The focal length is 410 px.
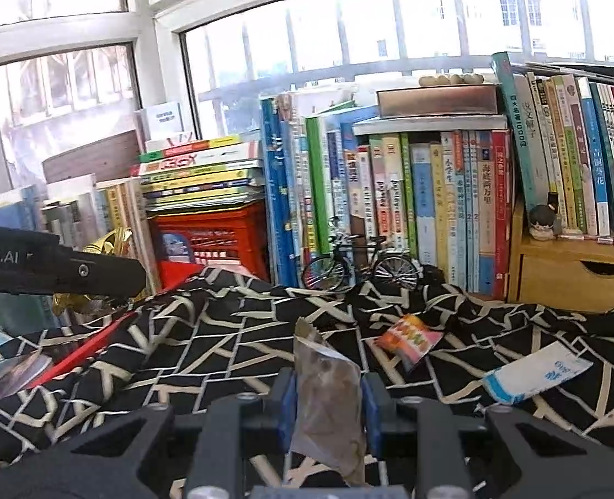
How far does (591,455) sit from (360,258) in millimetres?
545

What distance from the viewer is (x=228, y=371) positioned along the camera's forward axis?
1.504 feet

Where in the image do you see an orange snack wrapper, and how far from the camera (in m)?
(409,339), 0.423 m

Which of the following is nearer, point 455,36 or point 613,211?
point 613,211

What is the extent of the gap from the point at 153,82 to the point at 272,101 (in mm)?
509

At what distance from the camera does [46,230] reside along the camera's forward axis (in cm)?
48.8

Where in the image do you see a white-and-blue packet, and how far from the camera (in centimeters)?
(535, 372), 36.5 centimeters

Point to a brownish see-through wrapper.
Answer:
[326, 414]

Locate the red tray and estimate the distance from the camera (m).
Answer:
(92, 345), 0.476 m

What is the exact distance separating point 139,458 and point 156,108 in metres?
0.92

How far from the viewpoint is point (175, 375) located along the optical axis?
462 mm

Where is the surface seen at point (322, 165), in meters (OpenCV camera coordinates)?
(0.022, -0.119, 0.576)

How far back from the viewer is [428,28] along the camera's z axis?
67.9 cm

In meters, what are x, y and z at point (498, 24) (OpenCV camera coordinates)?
(0.340, -0.419, 0.609)

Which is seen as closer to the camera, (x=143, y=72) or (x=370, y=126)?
(x=370, y=126)

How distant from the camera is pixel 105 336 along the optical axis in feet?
1.62

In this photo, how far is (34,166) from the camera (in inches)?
25.99

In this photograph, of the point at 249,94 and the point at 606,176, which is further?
the point at 249,94

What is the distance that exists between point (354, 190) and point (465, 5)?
1.428 feet

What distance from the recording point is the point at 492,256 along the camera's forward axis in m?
0.52

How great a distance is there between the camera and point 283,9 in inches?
31.09

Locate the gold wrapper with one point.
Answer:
(111, 243)
